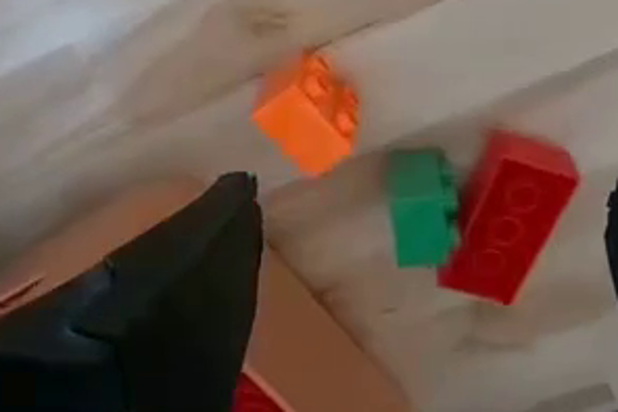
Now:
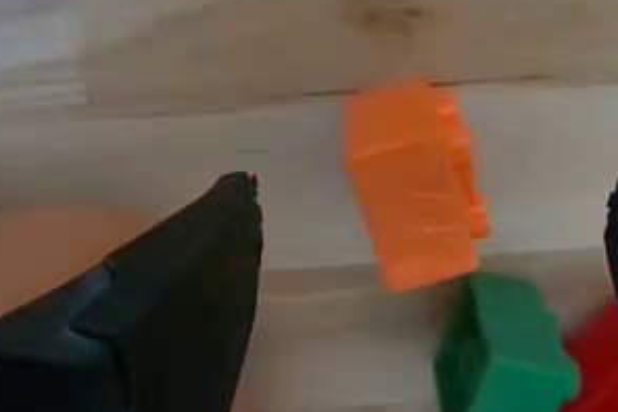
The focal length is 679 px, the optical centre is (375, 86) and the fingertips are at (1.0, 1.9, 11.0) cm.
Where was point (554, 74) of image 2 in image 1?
[379, 18]
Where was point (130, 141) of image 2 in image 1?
[159, 141]
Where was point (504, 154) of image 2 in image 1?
[375, 77]
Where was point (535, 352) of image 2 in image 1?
[424, 189]
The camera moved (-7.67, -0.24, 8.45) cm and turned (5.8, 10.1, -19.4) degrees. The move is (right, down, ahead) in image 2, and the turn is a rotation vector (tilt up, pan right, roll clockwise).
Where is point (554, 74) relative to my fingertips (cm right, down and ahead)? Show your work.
In image 1: (379, 18)
Lens distortion: small
With the camera's turn undone = (379, 18) rotated by (-5.8, -10.1, 19.4) degrees = (272, 70)
Shift in x = 272 - 554 = -282 px
Pixels from centre = 272 - 375 = -103 px
Depth = (focal length * move right - pixels from centre * move ahead) / shift = (679 * (-7.67) - (-103) * 8.45) / (-282) = (-5207.93 - (-870.35)) / (-282) = -4337.58 / (-282) = 15.4 cm
Right of the camera = (x - centre x) * depth / focal length = (554 - 375) * 15.4 / 679 = 4.1 cm
Down from the camera = (y - centre y) * depth / focal length = (74 - 86) * 15.4 / 679 = -0.3 cm
Offset = (right, down, depth) - fingertips = (4.1, -0.3, 15.4) - (1.0, 1.9, 11.0) = (3.1, -2.2, 4.4) cm
Between the fingers? no
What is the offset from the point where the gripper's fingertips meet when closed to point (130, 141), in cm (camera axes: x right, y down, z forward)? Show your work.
In image 1: (159, 141)
Lens distortion: small
With the camera's turn undone = (159, 141) rotated by (-5.8, -10.1, 19.4) degrees = (-1, 114)
Shift in x = -1 - 130 = -131 px
Pixels from centre = -1 - 375 = -376 px
Depth = (focal length * move right - pixels from centre * move ahead) / shift = (679 * (-7.67) - (-376) * 8.45) / (-131) = (-5207.93 - (-3177.2)) / (-131) = -2030.73 / (-131) = 15.5 cm
Right of the camera = (x - centre x) * depth / focal length = (130 - 375) * 15.5 / 679 = -5.6 cm
Down from the camera = (y - centre y) * depth / focal length = (141 - 86) * 15.5 / 679 = 1.3 cm
Offset = (right, down, depth) - fingertips = (-5.6, 1.3, 15.5) - (1.0, 1.9, 11.0) = (-6.6, -0.6, 4.5) cm
Between the fingers? no
